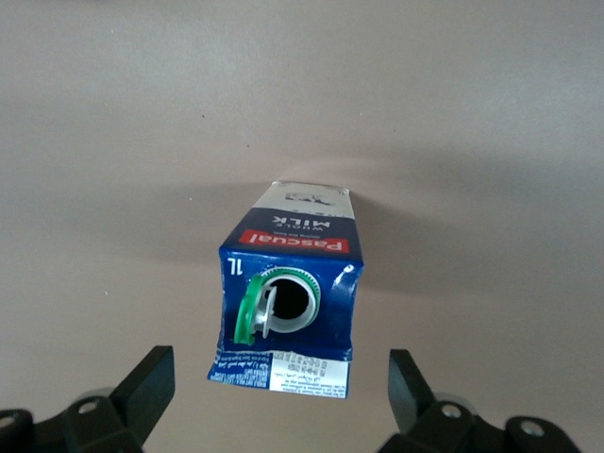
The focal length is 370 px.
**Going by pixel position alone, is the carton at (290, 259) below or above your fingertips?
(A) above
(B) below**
A

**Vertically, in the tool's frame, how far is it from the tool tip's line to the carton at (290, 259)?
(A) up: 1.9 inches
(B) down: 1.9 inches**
A

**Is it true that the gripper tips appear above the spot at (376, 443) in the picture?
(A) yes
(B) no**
A

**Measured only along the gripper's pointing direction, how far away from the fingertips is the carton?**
0.7 inches

